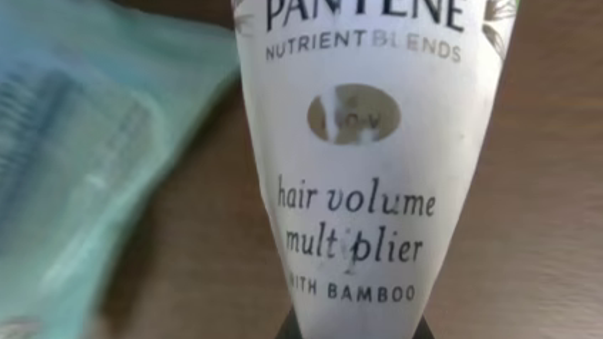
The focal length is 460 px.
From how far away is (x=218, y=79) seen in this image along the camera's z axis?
0.443 ft

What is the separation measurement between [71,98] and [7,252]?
0.042m

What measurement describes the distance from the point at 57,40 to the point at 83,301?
7.8 cm

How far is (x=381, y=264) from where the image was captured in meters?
0.062

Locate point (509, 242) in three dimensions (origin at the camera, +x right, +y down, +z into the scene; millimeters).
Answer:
(68, 24, 145)

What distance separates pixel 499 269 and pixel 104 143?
0.123 metres

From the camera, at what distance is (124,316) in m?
0.167

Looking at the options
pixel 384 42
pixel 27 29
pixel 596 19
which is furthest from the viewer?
pixel 596 19

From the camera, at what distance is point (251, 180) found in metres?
0.154

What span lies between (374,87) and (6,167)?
0.093 m

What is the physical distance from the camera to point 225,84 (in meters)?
0.138

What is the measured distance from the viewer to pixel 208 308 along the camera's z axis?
16.2cm

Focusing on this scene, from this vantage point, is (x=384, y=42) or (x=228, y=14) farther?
(x=228, y=14)

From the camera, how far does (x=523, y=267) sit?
146 millimetres

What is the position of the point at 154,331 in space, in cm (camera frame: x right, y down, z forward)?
(-5.0, 5.5, 16.6)

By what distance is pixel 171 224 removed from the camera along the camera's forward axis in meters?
0.160

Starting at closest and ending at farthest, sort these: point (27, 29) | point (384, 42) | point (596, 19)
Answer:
point (384, 42), point (27, 29), point (596, 19)

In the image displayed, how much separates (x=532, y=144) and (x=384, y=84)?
0.330ft

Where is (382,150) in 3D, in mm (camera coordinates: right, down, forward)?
(11, -3, 62)

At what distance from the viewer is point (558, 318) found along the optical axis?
0.479 feet

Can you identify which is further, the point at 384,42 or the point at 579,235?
the point at 579,235

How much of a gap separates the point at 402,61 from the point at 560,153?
0.344 feet

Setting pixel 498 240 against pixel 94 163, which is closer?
pixel 94 163
